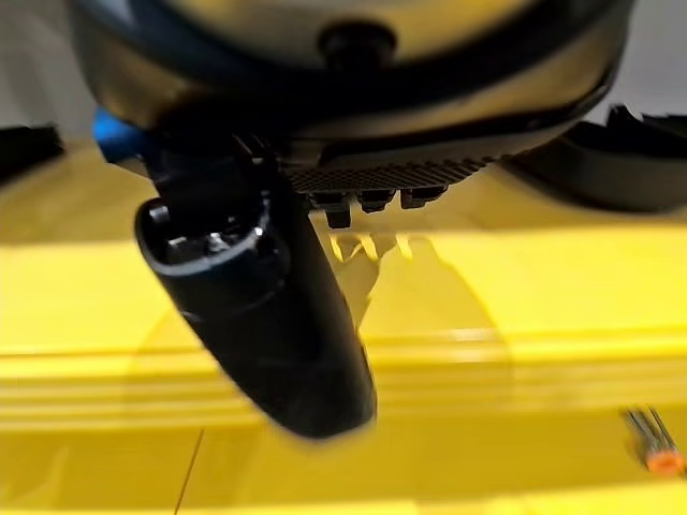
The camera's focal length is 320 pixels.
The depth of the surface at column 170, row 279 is 2.1 inches.
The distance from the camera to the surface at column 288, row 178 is 2.6 inches.
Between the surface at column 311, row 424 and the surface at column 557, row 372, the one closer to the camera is the surface at column 311, row 424.
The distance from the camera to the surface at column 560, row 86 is 2.0 inches.
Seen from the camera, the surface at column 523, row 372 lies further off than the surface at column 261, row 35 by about 4.7 inches.
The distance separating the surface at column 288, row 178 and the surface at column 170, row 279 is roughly 1.2 inches.
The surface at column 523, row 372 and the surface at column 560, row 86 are 6.0 inches apart.
